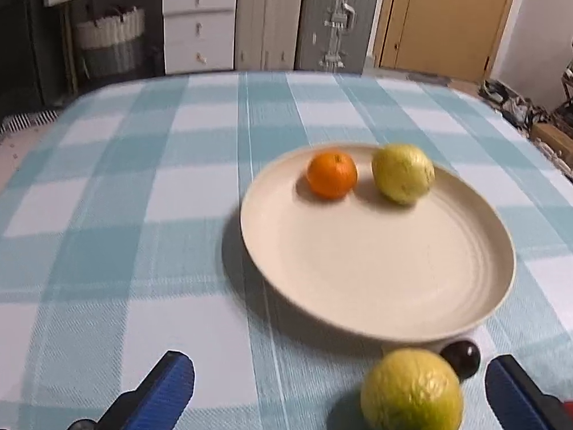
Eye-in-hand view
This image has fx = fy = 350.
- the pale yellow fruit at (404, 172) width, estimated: 4.6 centimetres
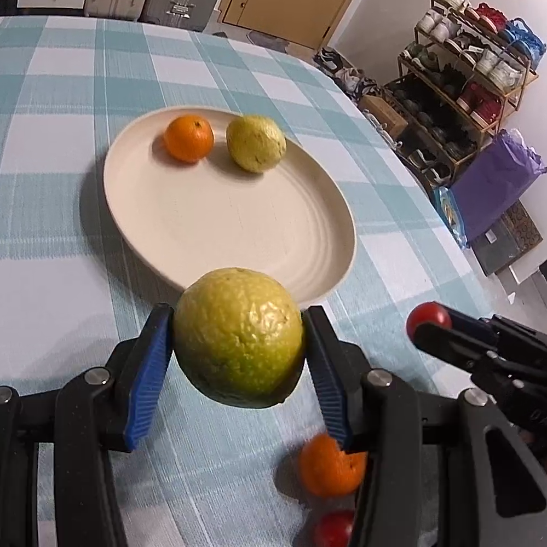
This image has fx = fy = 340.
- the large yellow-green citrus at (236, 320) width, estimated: 4.2 centimetres
